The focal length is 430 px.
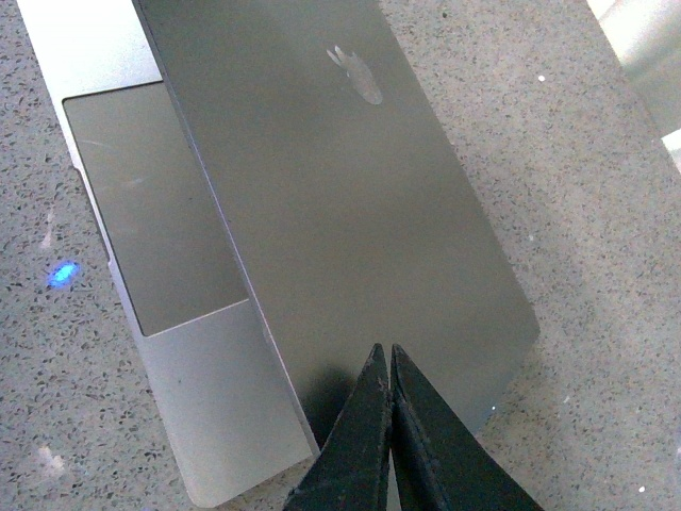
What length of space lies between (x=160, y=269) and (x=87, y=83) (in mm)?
110

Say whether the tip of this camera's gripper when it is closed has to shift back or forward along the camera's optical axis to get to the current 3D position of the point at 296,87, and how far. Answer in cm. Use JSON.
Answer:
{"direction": "forward", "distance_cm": 3.9}

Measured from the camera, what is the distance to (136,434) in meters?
0.194

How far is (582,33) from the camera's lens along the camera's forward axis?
1.192ft

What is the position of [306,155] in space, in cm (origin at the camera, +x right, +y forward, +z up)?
(-1.1, 13.0, 3.2)

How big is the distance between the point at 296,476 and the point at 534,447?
0.142 meters

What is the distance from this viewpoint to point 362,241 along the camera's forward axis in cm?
13.4

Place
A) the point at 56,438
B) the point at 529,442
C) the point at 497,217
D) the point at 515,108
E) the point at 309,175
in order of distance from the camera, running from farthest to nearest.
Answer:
the point at 515,108 > the point at 497,217 > the point at 529,442 > the point at 56,438 > the point at 309,175

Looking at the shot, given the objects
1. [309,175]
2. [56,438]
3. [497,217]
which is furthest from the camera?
[497,217]

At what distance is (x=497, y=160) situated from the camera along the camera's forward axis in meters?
0.299

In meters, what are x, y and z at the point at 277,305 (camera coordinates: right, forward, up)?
(-0.015, 0.101, -0.010)

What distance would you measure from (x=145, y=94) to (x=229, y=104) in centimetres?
14.5

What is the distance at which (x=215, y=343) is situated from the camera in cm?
20.6

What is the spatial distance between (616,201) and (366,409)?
0.327 m

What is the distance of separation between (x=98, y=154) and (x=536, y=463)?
29.6 centimetres

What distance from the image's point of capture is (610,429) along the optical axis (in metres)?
0.265

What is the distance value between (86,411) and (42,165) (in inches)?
4.87

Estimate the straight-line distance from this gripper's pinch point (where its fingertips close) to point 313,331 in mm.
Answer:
16

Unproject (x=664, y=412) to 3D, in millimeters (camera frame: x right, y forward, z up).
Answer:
(216, 280, -101)

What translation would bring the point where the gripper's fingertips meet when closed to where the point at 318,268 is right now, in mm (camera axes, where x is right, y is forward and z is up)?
(-14, 14, 20)

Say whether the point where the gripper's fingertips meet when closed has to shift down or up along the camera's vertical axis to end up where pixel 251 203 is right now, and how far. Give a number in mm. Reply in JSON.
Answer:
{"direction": "up", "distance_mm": 37}

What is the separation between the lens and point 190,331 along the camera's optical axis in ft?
0.672

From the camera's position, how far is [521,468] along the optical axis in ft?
0.795

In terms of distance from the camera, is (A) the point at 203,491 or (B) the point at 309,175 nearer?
(B) the point at 309,175

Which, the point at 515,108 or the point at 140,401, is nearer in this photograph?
the point at 140,401

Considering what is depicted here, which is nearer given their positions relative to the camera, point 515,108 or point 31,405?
point 31,405

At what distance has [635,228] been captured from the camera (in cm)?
31.8
